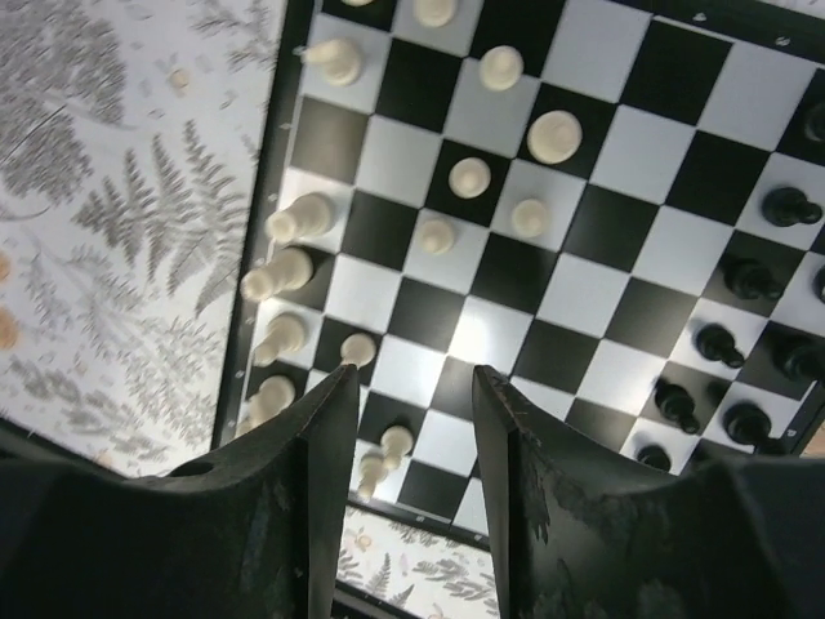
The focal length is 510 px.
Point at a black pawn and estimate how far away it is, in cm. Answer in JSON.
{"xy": [714, 341], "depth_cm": 22.0}
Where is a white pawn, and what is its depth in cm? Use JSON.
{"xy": [288, 271], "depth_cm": 22.5}
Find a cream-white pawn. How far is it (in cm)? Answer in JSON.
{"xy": [285, 329], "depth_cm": 24.5}
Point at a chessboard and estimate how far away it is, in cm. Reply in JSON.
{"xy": [691, 102], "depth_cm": 19.6}
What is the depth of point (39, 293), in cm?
28.6
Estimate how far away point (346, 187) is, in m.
0.226
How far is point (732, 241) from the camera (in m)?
0.210
